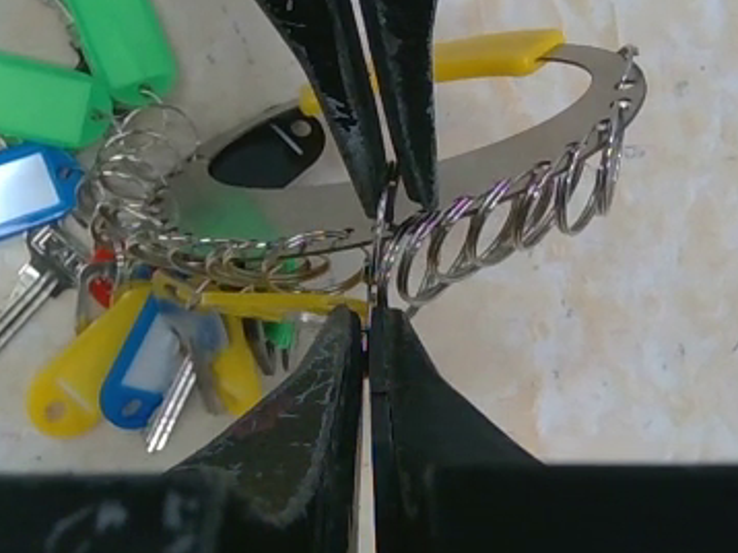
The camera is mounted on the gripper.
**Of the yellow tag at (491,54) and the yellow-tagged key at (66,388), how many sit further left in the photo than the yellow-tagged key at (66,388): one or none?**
none

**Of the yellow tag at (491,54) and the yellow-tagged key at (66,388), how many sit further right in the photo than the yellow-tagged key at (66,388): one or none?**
one

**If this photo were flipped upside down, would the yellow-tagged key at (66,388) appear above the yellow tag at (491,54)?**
yes

